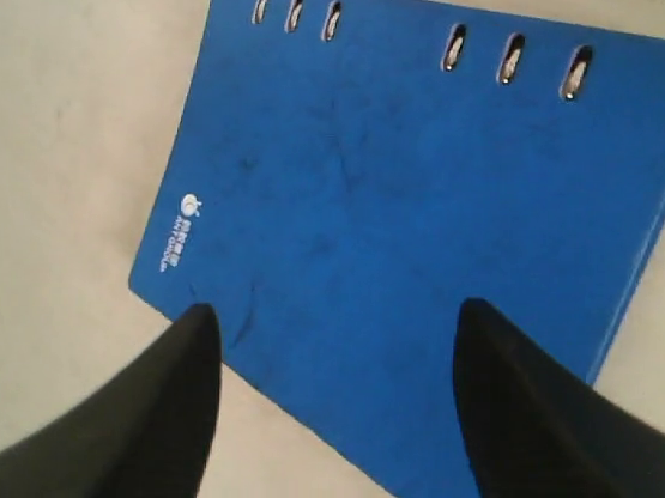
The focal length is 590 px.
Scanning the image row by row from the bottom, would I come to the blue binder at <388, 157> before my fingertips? No.
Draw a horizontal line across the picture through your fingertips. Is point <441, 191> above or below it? In the picture, point <441, 191> is above the fingertips.
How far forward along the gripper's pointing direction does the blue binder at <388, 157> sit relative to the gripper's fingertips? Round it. About 9 centimeters along the axis.
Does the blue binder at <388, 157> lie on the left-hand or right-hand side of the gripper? My answer: right.
